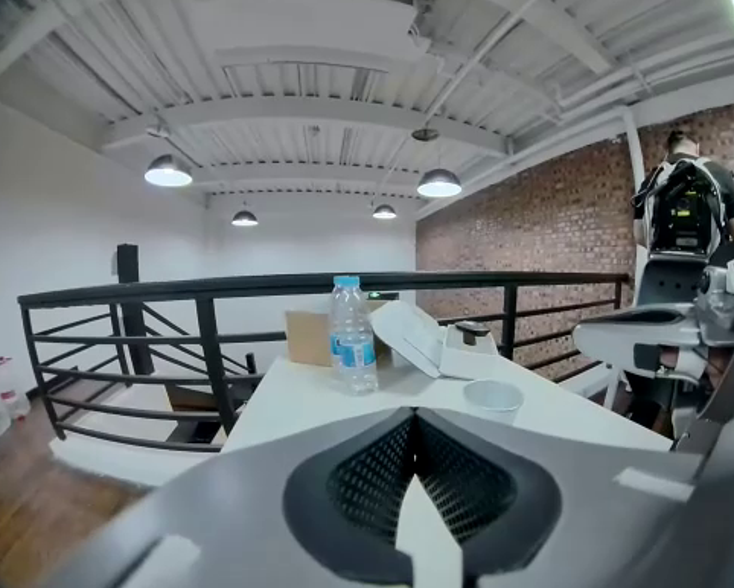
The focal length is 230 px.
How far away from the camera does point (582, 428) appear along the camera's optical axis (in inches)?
8.71

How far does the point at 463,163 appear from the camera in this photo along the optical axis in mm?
3769

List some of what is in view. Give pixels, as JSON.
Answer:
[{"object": "cup", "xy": [495, 398]}]

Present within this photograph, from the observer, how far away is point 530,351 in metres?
2.513

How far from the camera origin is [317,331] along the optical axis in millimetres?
554

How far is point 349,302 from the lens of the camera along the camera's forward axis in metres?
0.404

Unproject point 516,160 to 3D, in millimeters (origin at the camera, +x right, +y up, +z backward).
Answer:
(1957, 1849, -2429)

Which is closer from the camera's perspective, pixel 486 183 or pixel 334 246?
pixel 486 183

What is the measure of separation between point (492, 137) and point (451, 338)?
3447 millimetres

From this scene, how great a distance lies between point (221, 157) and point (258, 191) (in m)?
1.559

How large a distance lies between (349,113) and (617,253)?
3237 mm

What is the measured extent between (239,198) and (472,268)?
18.021ft

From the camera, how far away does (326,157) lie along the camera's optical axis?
13.048 ft

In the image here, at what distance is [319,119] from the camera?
229.5 centimetres

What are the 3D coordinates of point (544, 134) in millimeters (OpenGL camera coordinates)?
(2138, 2064, -2008)

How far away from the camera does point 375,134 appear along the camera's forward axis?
3140 mm

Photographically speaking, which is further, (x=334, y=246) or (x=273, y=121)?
(x=334, y=246)

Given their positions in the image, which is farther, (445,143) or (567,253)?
(445,143)
